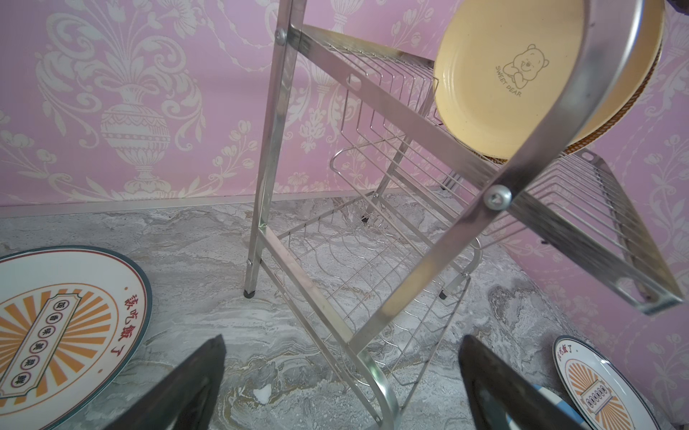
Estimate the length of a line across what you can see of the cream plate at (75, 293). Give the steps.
Physical size ≈ 18.4 cm
Edges: (75, 246), (75, 411)
Size in pixels = 411 - 246 = 165 px
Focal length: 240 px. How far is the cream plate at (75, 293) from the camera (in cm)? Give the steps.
Distance from the camera = focal length * physical size / size in pixels = 240 * 18.4 / 165 = 26.8 cm
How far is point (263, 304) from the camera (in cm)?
36.8
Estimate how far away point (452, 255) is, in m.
0.129
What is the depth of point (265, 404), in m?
0.288
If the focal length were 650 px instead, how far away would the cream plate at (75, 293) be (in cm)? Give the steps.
Distance from the camera = focal length * physical size / size in pixels = 650 * 18.4 / 165 = 72.5 cm
